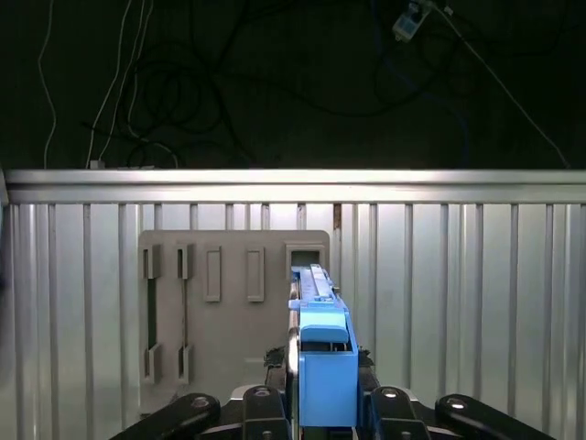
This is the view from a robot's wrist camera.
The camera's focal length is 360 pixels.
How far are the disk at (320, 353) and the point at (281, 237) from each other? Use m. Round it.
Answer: 0.27 m
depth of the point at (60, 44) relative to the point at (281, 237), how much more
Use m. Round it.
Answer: 0.85 m
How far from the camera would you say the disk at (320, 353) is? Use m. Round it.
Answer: 0.13 m
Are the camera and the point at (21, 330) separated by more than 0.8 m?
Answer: no
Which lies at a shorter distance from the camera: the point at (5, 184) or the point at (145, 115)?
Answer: the point at (5, 184)
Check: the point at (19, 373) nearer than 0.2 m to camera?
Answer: no
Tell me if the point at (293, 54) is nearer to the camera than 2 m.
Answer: yes
